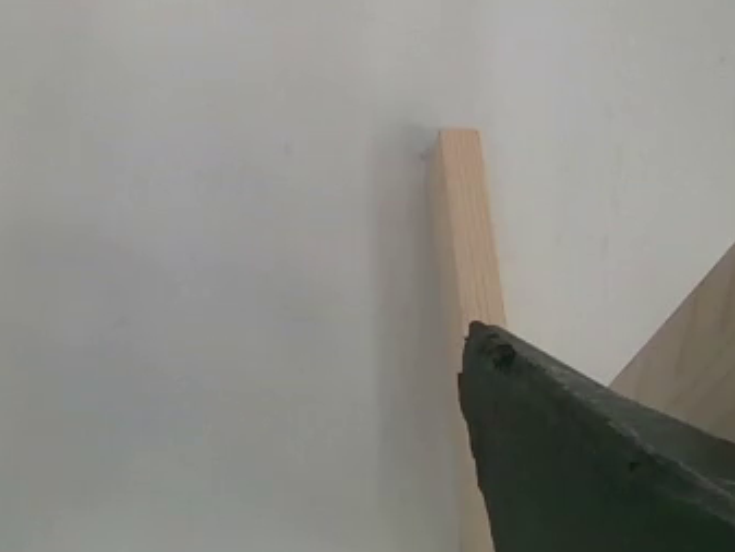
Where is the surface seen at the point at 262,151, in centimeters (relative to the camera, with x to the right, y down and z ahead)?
(-3.6, -4.2, 31.2)

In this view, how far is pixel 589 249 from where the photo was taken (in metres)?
0.31

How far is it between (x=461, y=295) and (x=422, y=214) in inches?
1.45

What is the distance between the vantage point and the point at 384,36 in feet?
1.15

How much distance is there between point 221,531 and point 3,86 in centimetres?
17.3

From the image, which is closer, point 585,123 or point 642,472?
point 642,472

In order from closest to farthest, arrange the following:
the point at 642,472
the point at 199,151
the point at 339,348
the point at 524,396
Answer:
the point at 642,472 < the point at 524,396 < the point at 339,348 < the point at 199,151

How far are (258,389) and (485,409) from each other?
0.425ft

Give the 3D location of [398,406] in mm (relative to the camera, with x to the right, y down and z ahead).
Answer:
(7, 36, 268)

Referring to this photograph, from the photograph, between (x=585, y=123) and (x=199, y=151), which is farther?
(x=585, y=123)

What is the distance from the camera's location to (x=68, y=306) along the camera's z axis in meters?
0.27

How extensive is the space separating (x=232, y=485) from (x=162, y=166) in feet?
0.36

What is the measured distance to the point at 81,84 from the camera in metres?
0.32

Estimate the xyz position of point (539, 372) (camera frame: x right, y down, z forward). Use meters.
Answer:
(0.022, 0.012, 0.129)

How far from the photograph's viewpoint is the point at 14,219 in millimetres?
281

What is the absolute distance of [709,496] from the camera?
0.09 metres

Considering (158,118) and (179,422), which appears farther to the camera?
(158,118)

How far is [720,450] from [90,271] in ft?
0.68

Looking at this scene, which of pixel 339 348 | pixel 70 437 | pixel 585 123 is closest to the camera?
pixel 70 437

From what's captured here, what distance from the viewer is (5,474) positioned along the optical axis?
237mm

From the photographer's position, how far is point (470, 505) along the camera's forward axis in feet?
0.83

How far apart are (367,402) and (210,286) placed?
0.06m

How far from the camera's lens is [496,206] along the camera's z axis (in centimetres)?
31.5
